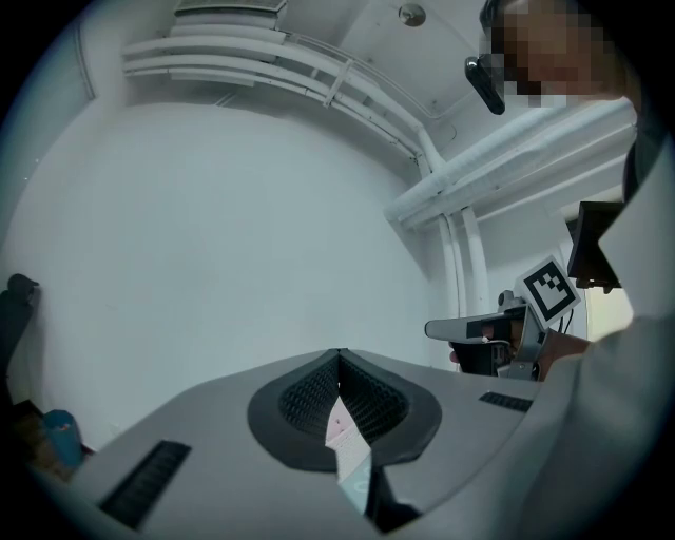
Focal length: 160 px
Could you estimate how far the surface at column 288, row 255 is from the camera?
77 cm

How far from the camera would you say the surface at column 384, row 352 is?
92 cm

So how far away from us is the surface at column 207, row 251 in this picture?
59 cm

